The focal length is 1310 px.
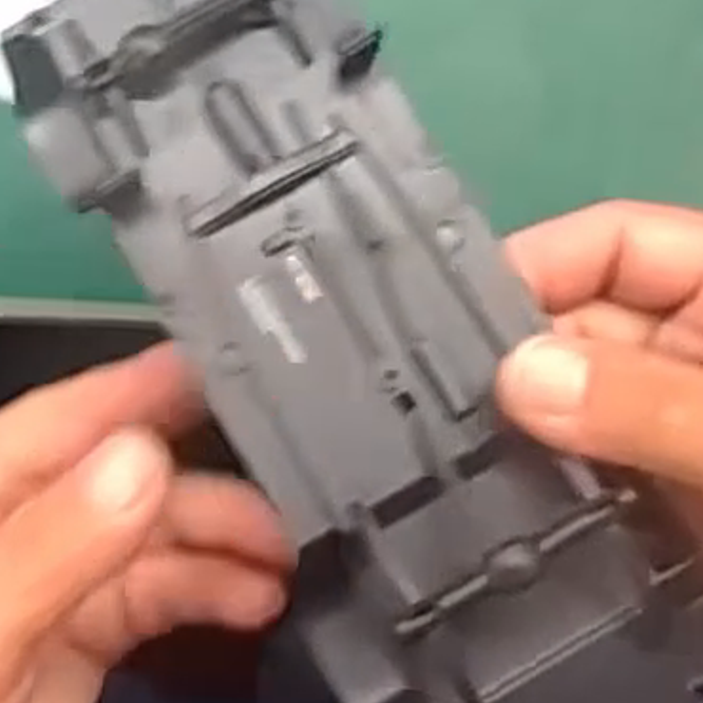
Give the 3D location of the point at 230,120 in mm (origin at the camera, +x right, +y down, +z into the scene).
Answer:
(-26, -49, 274)

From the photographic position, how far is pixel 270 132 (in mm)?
274

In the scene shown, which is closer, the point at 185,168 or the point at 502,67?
the point at 185,168

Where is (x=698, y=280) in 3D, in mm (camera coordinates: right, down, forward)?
(71, -15, 275)

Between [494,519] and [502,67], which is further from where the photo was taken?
[502,67]

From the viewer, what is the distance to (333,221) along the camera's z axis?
0.892ft

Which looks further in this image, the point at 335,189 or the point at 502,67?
the point at 502,67

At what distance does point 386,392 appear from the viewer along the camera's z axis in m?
0.27

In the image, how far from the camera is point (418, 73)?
39.0 centimetres

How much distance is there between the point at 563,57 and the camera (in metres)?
0.39

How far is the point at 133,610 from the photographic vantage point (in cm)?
30.5

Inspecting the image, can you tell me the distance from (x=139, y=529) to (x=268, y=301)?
0.05 m

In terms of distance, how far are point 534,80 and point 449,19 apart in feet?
0.10

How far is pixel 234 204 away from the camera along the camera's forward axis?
268mm

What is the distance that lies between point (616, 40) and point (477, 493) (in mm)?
178

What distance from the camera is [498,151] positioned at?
389mm

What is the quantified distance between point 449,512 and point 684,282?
0.07 metres

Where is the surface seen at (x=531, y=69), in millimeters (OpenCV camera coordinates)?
(53, -84, 391)

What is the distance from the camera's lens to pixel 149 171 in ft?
0.90

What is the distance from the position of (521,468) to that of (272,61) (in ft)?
0.33

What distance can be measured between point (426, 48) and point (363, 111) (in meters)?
0.12
